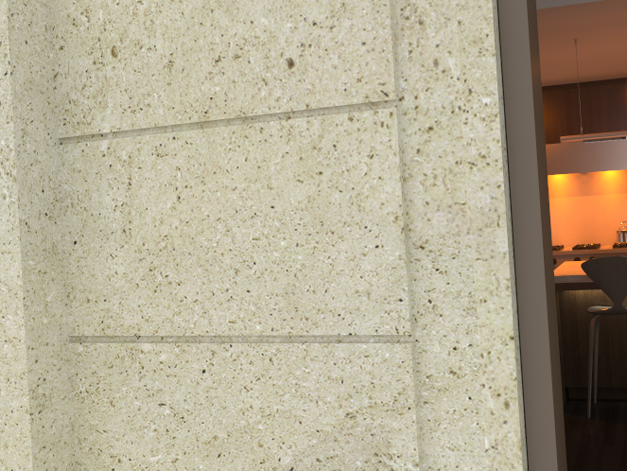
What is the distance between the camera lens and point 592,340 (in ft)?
17.7

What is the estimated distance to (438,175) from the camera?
1.88 m

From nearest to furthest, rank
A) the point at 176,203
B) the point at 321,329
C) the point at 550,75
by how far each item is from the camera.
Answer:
the point at 321,329 < the point at 176,203 < the point at 550,75

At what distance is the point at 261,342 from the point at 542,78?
21.2 feet

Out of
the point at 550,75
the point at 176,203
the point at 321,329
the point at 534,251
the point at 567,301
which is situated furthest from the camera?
the point at 550,75

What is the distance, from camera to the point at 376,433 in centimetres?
194

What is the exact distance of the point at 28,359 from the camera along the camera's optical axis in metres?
2.18

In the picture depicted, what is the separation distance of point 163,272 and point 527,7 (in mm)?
1105

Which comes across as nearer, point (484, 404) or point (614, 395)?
point (484, 404)

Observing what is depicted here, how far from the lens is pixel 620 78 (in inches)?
321

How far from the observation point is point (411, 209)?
6.26 feet

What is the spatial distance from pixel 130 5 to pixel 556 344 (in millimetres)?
1367

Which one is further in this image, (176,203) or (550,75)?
(550,75)

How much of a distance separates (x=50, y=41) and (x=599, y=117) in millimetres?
6954

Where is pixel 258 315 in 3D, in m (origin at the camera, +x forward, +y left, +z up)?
(2.06, 0.13, -0.19)

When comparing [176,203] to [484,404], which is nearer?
[484,404]

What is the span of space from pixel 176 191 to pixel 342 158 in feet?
1.52

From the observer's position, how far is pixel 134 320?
221 centimetres

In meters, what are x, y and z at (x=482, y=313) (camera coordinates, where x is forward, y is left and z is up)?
(1.85, -0.38, -0.17)

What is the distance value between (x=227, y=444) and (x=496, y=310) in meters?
0.76

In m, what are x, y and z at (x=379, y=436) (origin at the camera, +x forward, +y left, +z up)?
(1.94, -0.15, -0.46)

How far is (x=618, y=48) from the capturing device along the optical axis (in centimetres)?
650

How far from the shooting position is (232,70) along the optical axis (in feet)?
6.75
